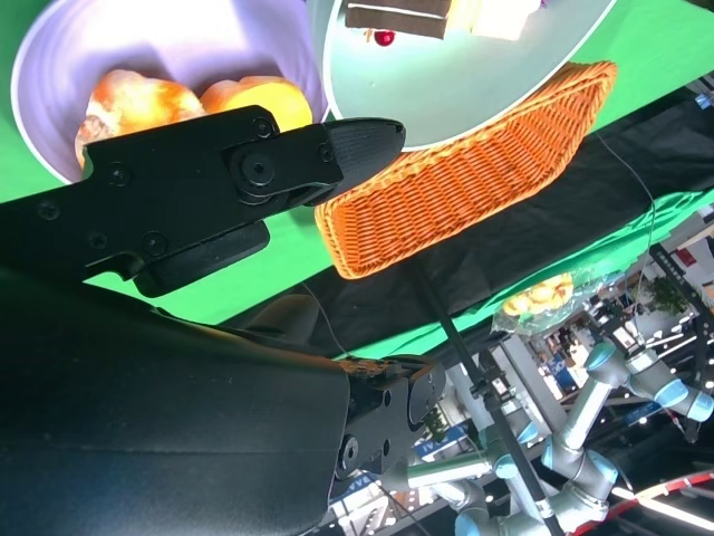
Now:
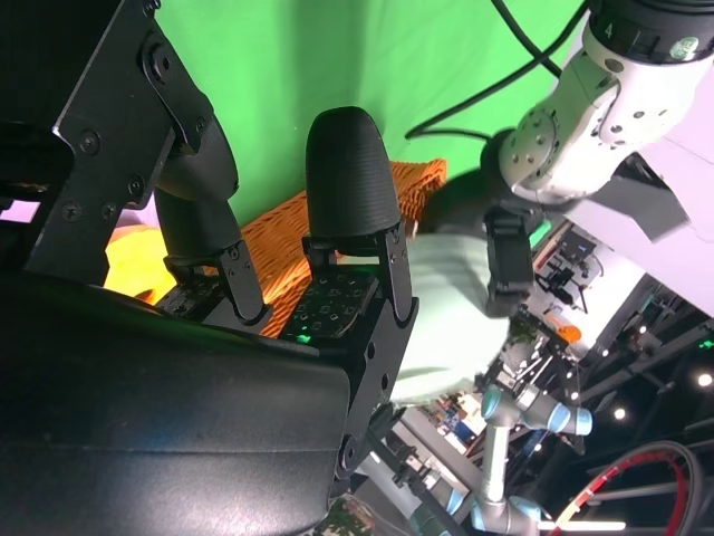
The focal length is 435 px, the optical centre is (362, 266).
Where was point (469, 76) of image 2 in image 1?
out of view
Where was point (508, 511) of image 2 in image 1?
[582, 462]
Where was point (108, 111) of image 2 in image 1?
moved
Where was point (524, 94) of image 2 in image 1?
out of view
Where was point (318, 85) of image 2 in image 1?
out of view
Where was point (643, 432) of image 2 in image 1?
out of view
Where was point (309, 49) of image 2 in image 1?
out of view
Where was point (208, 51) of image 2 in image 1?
out of view
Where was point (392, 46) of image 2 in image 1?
out of view
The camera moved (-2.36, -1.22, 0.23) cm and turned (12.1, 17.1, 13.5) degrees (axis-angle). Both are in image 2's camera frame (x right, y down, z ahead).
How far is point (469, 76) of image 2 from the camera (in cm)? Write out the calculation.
Match in image 1: out of view, so can't triangulate
Depth by eye ≈ 55.8 cm
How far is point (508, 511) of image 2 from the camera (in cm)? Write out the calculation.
Match in image 1: (582, 462)
Lens distortion: small
With the camera's turn undone = (582, 462) rotated by (-12.1, -17.1, -13.5) degrees = (500, 509)
Parallax in x = 500 - 508 = -8 px, too small to triangulate
Depth by eye ≈ 149.8 cm
